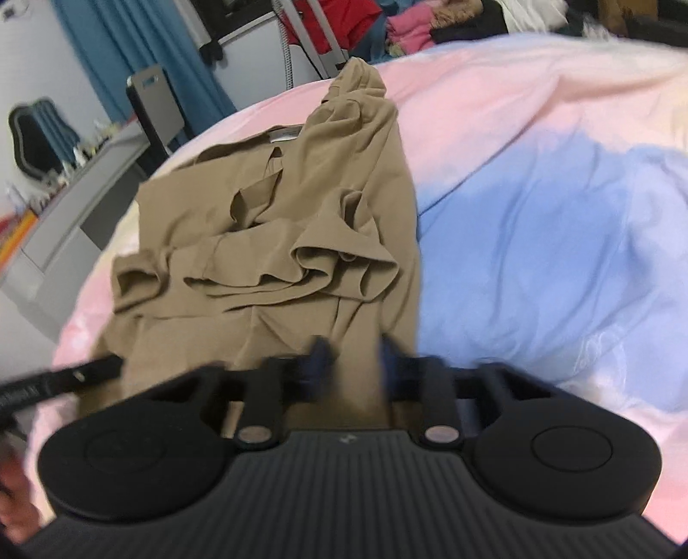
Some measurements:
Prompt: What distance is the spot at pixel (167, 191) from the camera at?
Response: 31.9 cm

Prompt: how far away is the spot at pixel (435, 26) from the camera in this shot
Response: 84.7 cm

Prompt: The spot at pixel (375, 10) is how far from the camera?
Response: 81.8 cm

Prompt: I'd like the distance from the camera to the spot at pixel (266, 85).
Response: 136.3 cm

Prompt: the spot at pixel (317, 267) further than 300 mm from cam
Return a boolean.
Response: false

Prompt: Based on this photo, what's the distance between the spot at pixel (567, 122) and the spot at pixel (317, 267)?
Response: 25.7 cm

